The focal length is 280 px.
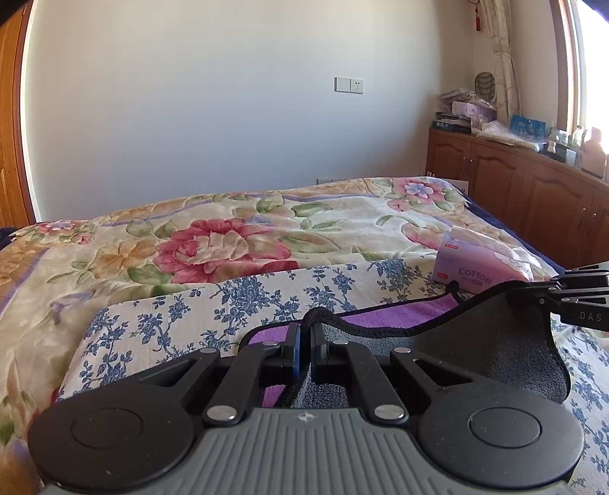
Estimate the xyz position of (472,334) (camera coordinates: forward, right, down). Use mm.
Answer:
(194, 131, 56)

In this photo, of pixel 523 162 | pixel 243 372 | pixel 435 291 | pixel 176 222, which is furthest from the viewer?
pixel 523 162

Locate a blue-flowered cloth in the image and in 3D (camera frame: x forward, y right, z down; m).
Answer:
[160,324], at (0.304, -0.178, 0.073)

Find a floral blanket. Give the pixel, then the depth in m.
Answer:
[228,236], 0.564 m

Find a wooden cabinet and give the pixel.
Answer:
(533,190)

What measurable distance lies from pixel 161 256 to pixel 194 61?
46.41 inches

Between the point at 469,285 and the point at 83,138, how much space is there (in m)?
1.73

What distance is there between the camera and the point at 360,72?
1301 mm

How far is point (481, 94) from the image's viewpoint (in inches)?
55.30

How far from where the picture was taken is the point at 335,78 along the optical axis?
1.29m

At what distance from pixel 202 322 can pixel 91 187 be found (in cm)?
146.1

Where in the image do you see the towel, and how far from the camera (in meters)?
[491,343], 0.185 meters

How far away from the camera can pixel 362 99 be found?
54.59 inches

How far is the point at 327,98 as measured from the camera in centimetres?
134.2

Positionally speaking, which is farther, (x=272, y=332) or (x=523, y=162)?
(x=523, y=162)

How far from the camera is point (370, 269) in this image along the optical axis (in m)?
0.41

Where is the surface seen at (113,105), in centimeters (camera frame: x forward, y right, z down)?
(102.3, -99.4, -81.2)

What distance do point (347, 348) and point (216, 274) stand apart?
376mm

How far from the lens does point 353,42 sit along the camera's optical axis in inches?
47.27

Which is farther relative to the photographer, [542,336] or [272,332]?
[272,332]

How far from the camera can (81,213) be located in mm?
1220
